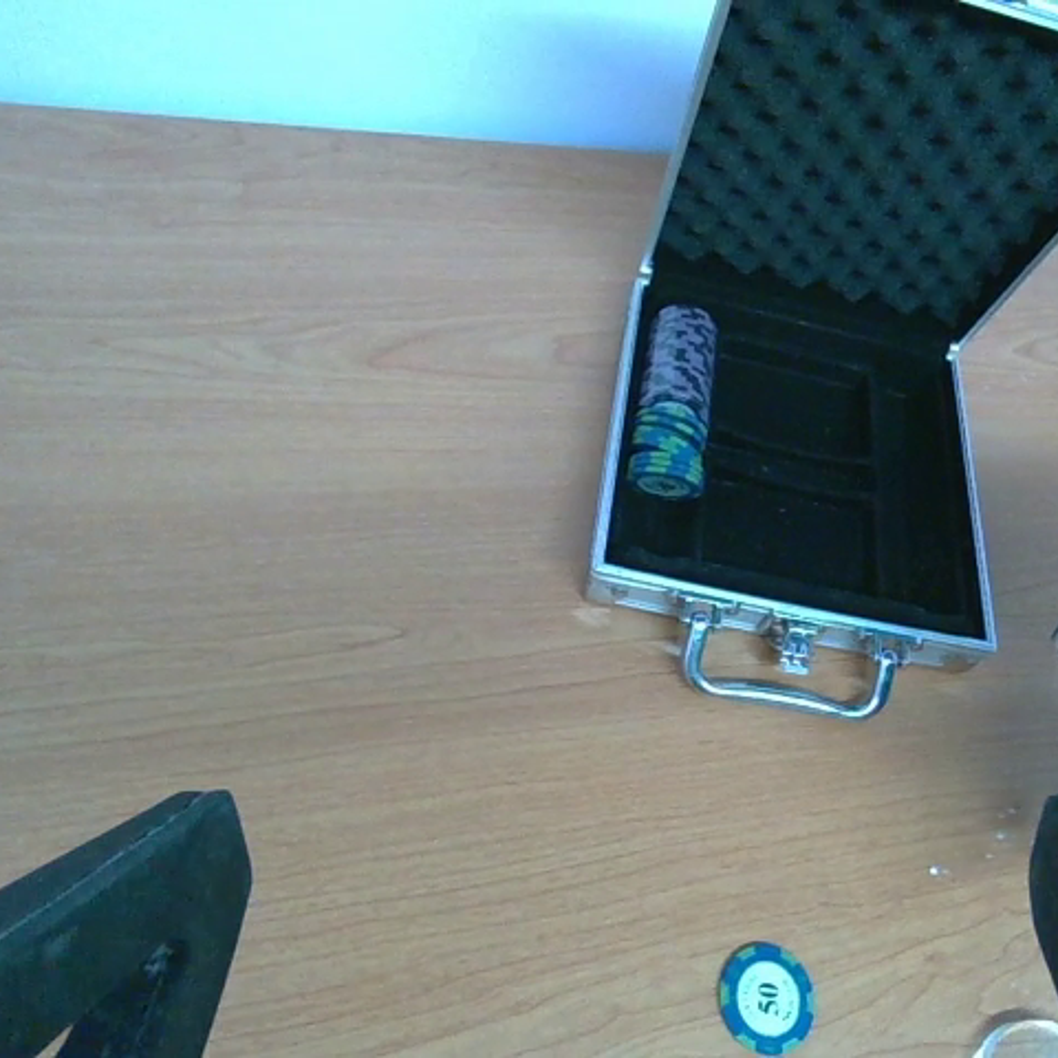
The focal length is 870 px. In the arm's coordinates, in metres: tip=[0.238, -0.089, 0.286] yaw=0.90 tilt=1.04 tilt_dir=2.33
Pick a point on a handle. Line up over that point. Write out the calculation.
Handle: pixel (702, 618)
Spot straight below the gripper: (476, 1025)
Error right in the picture ~ 0.087 m
Error up in the picture ~ 0.167 m
Picture right, in the arm's axes = (cos(yaw), sin(yaw)) = (cos(0.90), sin(0.90)) = (0.622, 0.783)
Picture up, in the arm's axes = (-sin(yaw), cos(yaw)) = (-0.783, 0.622)
Move = error right * picture right + error up * picture up = 0.087 * (0.622, 0.783) + 0.167 * (-0.783, 0.622) = (-0.077, 0.172) m
New position = tip + move = (0.238, -0.089) + (-0.077, 0.172) = (0.161, 0.083) m
Distance to move = sqrt((-0.077)**2 + 0.172**2) = 0.188 m
Lined up to begin with (within 0.02 m)? 0.188 >= 0.02, so no
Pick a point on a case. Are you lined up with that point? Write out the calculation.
Case: pixel (884, 159)
Spot straight below the gripper: (476, 1025)
Error right in the picture ~ 0.155 m
Error up in the picture ~ 0.371 m
Picture right, in the arm's axes = (cos(yaw), sin(yaw)) = (cos(0.90), sin(0.90)) = (0.622, 0.783)
Picture up, in the arm's axes = (-sin(yaw), cos(yaw)) = (-0.783, 0.622)
Move = error right * picture right + error up * picture up = 0.155 * (0.622, 0.783) + 0.371 * (-0.783, 0.622) = (-0.194, 0.352) m
New position = tip + move = (0.238, -0.089) + (-0.194, 0.352) = (0.044, 0.263) m
Distance to move = sqrt((-0.194)**2 + 0.352**2) = 0.402 m
Lined up (within 0.02 m)? 0.402 >= 0.02, so no
